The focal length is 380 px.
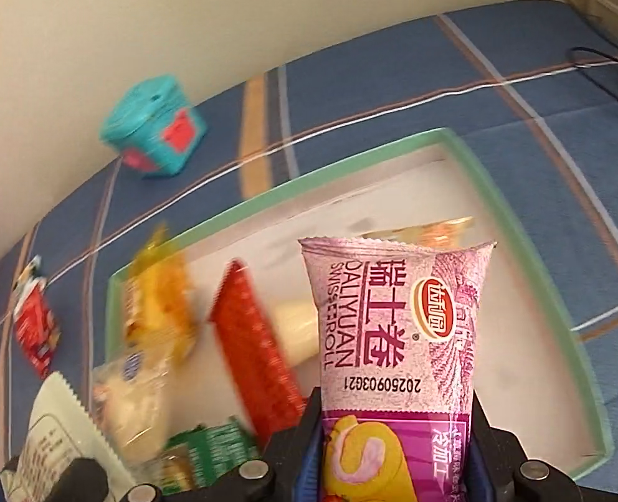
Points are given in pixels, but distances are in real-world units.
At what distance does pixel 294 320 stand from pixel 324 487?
0.120m

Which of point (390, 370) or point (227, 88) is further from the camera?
point (227, 88)

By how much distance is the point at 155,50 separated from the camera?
40.8cm

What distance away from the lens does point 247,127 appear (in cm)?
36.8

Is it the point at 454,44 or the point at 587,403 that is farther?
the point at 454,44

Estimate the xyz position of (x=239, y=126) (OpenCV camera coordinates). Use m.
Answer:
(-0.075, -0.127, 0.377)

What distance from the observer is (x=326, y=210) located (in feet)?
0.914

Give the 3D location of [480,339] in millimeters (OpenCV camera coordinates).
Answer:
(94, 49, 193)

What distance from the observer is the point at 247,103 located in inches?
15.73

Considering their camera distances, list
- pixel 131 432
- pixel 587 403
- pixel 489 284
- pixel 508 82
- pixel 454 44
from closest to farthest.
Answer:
pixel 587 403
pixel 131 432
pixel 489 284
pixel 508 82
pixel 454 44

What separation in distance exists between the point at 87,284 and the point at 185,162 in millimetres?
162

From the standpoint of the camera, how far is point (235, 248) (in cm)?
29.2

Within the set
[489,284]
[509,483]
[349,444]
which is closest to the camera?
[509,483]

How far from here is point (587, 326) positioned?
172mm

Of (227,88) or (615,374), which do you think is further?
(227,88)

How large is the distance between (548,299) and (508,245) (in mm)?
45

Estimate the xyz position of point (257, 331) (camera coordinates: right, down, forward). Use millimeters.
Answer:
(-29, 43, 206)

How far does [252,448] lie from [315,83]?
0.335 metres

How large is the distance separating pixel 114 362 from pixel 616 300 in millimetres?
308

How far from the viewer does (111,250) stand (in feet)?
1.186

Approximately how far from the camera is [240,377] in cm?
21.9

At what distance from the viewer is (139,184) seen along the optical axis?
0.404 metres

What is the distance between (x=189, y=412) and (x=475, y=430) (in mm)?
211
